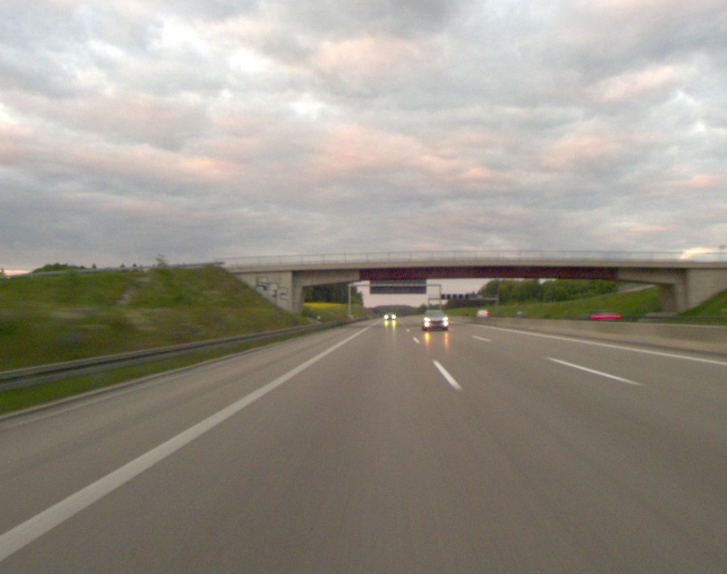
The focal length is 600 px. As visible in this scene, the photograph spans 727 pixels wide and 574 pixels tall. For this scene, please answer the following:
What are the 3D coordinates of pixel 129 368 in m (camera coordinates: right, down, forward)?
(-5.30, 1.86, 13.80)

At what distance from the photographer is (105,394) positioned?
12.9 meters

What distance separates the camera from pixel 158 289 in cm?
6267

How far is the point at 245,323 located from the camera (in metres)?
38.4

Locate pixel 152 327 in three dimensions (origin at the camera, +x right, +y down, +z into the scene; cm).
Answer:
(-833, 163, 2424)

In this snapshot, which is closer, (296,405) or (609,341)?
(296,405)

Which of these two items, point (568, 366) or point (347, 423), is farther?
point (568, 366)

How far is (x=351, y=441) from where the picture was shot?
7.69 metres

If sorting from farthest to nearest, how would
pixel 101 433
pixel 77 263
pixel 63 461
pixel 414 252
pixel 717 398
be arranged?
pixel 414 252 > pixel 77 263 > pixel 717 398 > pixel 101 433 > pixel 63 461

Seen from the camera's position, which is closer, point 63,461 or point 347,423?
point 63,461

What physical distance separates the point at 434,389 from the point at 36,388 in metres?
7.31

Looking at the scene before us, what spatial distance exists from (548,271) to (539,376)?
56093 millimetres

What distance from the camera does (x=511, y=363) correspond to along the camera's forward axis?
17.8 meters

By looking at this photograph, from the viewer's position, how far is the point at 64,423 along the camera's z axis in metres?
9.77

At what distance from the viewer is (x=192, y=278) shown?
63880 mm

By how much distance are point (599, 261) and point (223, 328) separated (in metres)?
47.6

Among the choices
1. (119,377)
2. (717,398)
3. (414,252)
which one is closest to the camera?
(717,398)

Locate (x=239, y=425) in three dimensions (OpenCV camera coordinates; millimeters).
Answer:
(-1857, 2097, 9039)

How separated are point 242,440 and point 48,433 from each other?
10.4ft

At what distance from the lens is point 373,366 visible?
1783 cm

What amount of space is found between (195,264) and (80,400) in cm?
5606

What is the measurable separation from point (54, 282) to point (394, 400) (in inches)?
2500

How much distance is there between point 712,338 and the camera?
18.0m
